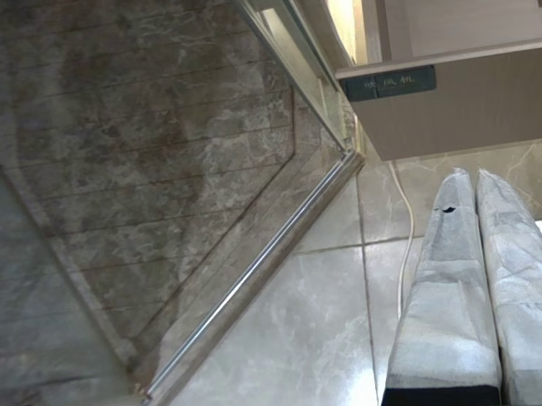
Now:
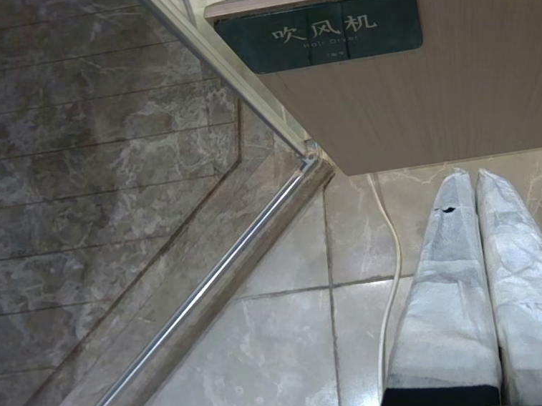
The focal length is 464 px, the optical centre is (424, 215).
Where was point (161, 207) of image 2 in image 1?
[237, 187]
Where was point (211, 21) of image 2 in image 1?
[339, 79]
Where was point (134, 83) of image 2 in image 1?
[213, 95]
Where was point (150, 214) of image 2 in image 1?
[229, 192]
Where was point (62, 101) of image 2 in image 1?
[158, 109]
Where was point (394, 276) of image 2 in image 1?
[409, 238]
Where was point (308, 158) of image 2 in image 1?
[347, 151]
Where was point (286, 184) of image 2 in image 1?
[331, 170]
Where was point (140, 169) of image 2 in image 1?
[220, 159]
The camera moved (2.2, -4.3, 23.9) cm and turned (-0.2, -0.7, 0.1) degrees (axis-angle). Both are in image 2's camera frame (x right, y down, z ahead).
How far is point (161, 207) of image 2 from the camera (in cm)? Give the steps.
Match in image 1: (237, 187)
Lens distortion: small
With the camera's turn undone = (237, 187) rotated by (0.2, 0.7, -0.1) degrees = (243, 186)
Disparity in x = 243 - 161 = 82 px
Pixels from centre = 243 - 424 = -181 px
Depth = (focal length * move right - pixels from centre * move ahead) / disparity = (464 * 2.2 - (-181) * 23.9) / 82 = (1020.8 - (-4325.9)) / 82 = 5346.7 / 82 = 65.2 cm
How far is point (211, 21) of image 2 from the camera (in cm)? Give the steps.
Match in image 1: (339, 79)
Lens distortion: small
With the camera's turn undone = (339, 79) rotated by (0.2, 0.7, -0.1) degrees = (345, 78)
Disparity in x = 345 - 211 = 134 px
Pixels from centre = 345 - 424 = -79 px
Depth = (focal length * move right - pixels from centre * move ahead) / disparity = (464 * 2.2 - (-79) * 23.9) / 134 = (1020.8 - (-1888.1)) / 134 = 2908.9 / 134 = 21.7 cm
